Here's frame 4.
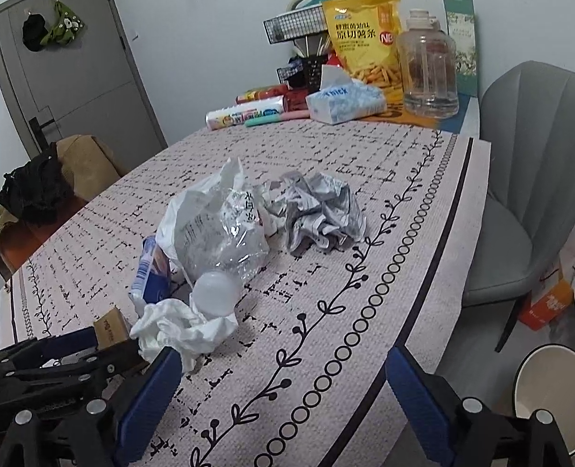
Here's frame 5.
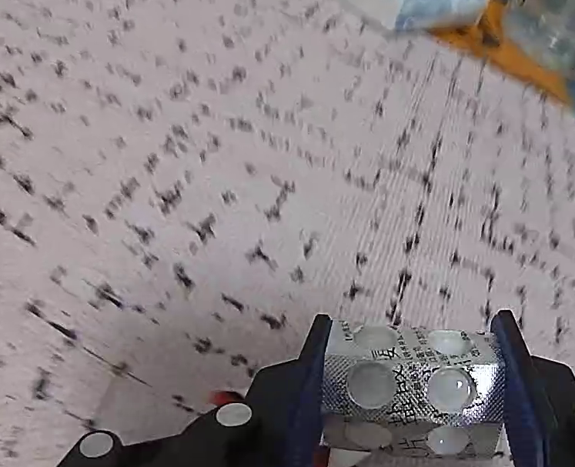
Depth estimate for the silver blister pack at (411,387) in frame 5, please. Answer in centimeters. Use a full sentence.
The silver blister pack at (411,387) in frame 5 appears at a camera distance of 10.4 cm.
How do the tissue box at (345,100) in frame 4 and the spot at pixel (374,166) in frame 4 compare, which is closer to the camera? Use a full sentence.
In the comparison between the tissue box at (345,100) in frame 4 and the spot at pixel (374,166) in frame 4, the closer to the camera is the spot at pixel (374,166) in frame 4.
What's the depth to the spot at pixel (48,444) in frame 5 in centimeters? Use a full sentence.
Relative to the camera, the spot at pixel (48,444) in frame 5 sits at a depth of 12.4 cm.
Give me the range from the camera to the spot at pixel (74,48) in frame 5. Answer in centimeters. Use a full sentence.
The distance between the lens and the spot at pixel (74,48) in frame 5 is 23.9 cm.
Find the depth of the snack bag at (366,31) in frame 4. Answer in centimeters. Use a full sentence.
The depth of the snack bag at (366,31) in frame 4 is 54.8 cm.
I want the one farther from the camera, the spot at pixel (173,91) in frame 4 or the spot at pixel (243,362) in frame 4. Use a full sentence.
Of the two, the spot at pixel (173,91) in frame 4 and the spot at pixel (243,362) in frame 4, the farther is the spot at pixel (173,91) in frame 4.
